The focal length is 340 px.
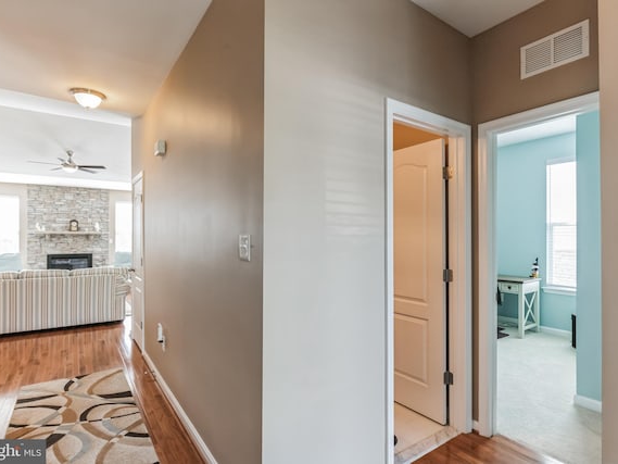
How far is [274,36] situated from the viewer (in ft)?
4.96

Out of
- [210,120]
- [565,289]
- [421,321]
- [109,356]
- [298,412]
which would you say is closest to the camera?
[298,412]

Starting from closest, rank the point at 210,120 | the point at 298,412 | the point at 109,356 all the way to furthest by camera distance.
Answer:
the point at 298,412, the point at 210,120, the point at 109,356

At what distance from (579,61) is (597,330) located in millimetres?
2058

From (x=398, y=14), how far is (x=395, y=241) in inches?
63.7

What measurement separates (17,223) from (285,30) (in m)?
10.2

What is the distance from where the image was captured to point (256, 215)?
1.55 metres

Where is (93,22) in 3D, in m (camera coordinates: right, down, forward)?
(-1.46, -1.42, 2.34)

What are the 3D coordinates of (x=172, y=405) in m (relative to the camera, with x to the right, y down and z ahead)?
(-1.12, 1.43, 2.80)

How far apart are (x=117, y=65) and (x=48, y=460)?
9.69 ft

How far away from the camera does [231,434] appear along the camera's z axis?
1794 mm

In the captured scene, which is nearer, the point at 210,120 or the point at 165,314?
the point at 210,120

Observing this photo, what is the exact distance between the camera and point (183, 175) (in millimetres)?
2640

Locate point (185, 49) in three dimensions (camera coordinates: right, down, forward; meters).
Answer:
(-0.95, -1.40, 2.62)

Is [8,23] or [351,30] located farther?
[8,23]

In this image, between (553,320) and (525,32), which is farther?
(553,320)

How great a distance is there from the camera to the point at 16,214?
872 cm

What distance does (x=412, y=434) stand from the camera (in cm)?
239

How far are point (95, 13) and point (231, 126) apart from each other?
1366mm

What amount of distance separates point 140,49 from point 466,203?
275 cm

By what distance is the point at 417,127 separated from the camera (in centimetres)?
224

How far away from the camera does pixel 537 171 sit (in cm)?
516

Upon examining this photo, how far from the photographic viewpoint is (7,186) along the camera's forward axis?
8.61 metres
